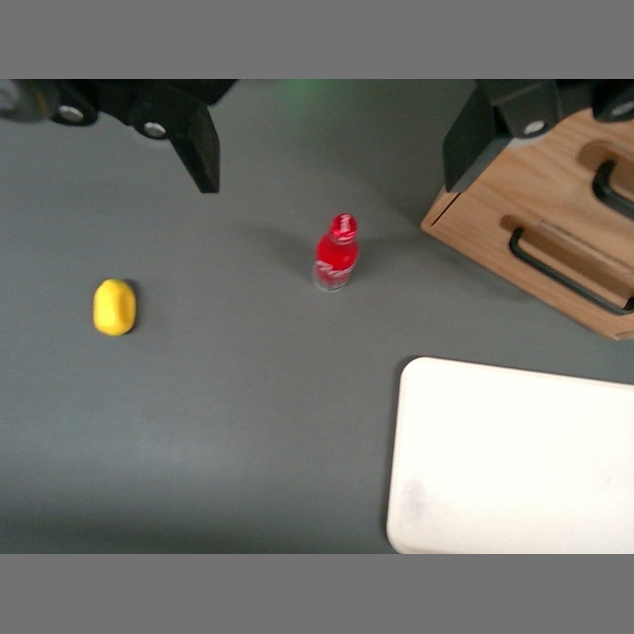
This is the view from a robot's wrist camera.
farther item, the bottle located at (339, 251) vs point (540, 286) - point (540, 286)
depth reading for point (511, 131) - 10.0 centimeters
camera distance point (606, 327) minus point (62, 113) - 45.9 centimeters
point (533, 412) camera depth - 54.8 centimeters
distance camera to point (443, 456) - 53.5 centimeters
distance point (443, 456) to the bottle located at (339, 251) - 32.5 centimeters
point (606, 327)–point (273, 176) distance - 54.9 centimeters
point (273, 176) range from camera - 61.6 centimeters
